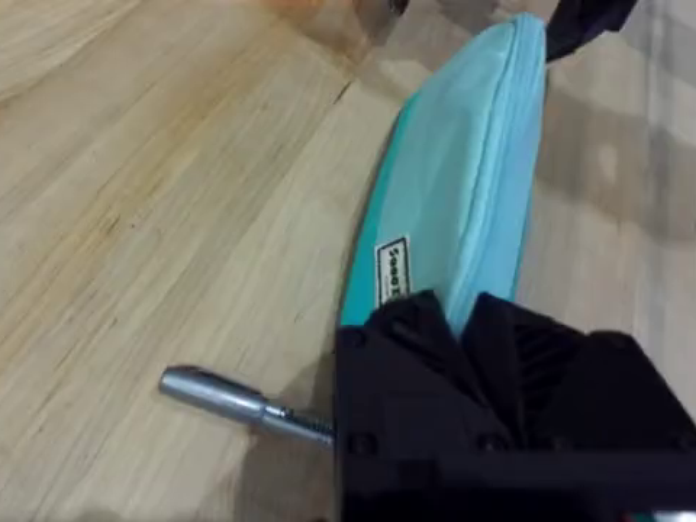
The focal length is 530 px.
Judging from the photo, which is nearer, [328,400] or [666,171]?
[328,400]

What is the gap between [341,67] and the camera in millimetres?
360

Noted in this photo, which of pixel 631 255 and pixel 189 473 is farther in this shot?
pixel 631 255

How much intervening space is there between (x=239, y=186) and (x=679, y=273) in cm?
30.0

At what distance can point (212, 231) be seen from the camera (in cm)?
26.4

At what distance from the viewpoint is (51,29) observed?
29.4cm

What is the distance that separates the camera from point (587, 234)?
14.11 inches

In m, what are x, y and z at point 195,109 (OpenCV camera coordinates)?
(-0.088, -0.087, 0.300)

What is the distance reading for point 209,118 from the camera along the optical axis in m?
0.30

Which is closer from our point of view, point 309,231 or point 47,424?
point 47,424

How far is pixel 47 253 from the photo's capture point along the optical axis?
0.23m

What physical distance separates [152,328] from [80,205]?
2.85 inches

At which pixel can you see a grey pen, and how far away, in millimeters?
[221,395], 214 millimeters

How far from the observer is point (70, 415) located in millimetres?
202

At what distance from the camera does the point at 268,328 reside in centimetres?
24.9

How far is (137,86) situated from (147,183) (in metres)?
0.07

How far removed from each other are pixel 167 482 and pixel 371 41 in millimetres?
319

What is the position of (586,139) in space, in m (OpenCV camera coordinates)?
(0.181, -0.092, 0.412)
